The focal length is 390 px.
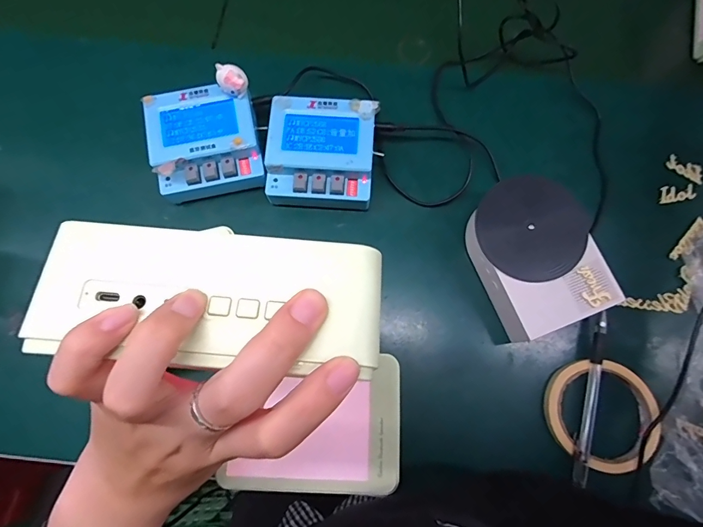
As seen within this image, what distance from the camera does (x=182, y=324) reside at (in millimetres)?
137

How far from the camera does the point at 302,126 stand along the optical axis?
1.250 ft

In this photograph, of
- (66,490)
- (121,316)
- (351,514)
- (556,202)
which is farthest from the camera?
(556,202)

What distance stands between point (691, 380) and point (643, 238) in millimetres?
139

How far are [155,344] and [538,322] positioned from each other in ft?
0.998

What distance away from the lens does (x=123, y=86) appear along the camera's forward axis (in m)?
0.450

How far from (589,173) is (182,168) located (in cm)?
41.4

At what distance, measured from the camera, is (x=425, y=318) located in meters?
0.401

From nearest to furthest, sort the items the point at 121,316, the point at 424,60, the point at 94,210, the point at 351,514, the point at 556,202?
1. the point at 121,316
2. the point at 351,514
3. the point at 556,202
4. the point at 94,210
5. the point at 424,60

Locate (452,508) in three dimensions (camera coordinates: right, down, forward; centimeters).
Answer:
(8.6, 20.9, 33.5)

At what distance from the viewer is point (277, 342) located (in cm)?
13.8

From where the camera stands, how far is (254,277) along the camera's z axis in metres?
0.158

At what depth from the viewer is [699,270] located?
1.250 feet

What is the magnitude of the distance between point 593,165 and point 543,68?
0.121m

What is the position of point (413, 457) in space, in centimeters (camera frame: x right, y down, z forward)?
(5.7, 17.6, 35.8)

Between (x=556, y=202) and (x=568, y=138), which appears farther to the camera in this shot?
(x=568, y=138)

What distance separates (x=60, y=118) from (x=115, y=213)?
0.143 m

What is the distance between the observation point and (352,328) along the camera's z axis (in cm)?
15.4

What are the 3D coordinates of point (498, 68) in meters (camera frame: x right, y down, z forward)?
(0.168, -0.223, 0.449)

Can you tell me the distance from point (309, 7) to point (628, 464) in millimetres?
589

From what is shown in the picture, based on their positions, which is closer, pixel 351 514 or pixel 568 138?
pixel 351 514

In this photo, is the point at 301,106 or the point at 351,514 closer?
the point at 351,514

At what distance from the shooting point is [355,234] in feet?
1.338
